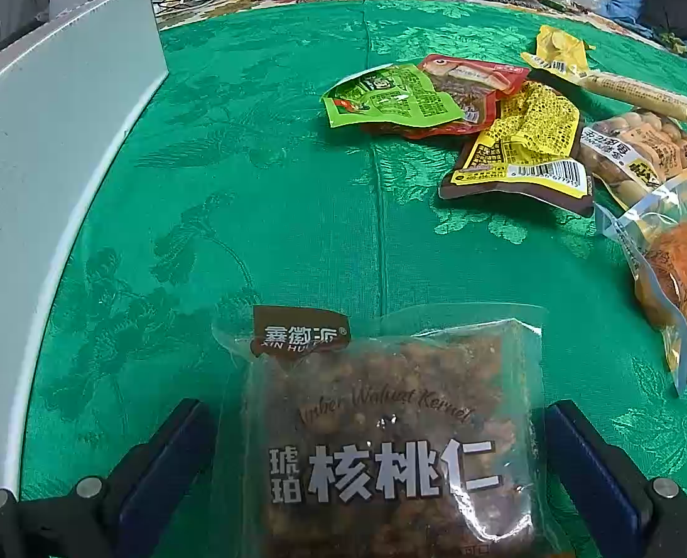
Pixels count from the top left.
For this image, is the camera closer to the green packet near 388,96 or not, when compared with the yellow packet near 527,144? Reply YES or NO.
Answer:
NO
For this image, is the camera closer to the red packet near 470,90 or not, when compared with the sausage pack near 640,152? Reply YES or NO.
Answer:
NO
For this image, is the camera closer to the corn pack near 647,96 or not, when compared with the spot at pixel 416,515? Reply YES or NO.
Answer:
NO
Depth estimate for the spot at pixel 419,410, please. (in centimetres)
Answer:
9.3 cm
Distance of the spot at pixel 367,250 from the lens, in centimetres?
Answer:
15.2 cm
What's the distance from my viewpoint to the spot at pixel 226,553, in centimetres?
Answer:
8.8 cm
